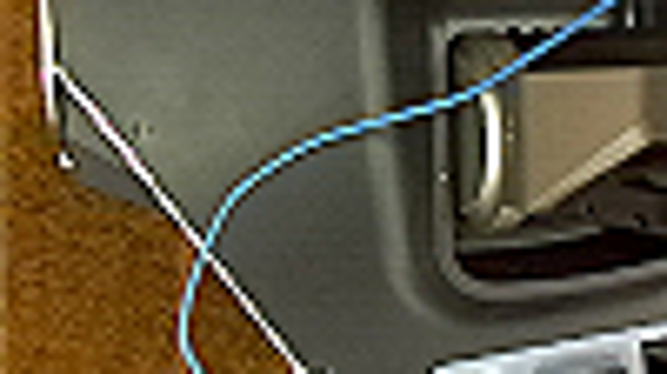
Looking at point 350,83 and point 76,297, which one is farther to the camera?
point 76,297

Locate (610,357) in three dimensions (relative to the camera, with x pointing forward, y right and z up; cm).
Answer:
(42.9, 20.2, -12.5)

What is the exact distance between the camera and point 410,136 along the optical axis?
36.6cm

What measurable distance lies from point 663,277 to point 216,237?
321 millimetres

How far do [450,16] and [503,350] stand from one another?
0.236 metres

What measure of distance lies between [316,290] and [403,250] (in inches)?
2.30

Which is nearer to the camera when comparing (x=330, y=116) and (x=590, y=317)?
(x=330, y=116)

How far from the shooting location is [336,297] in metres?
0.385

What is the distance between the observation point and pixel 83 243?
0.669 m

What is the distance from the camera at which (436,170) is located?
1.174ft

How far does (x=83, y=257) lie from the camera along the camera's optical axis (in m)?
0.671

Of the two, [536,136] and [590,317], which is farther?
[590,317]

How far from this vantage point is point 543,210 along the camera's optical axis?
29.5cm

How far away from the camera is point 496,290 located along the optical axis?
1.257 feet

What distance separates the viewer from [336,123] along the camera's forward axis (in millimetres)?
380

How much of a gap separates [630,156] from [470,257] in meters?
0.171

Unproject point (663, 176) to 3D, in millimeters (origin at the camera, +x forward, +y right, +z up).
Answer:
(257, 149, 4)
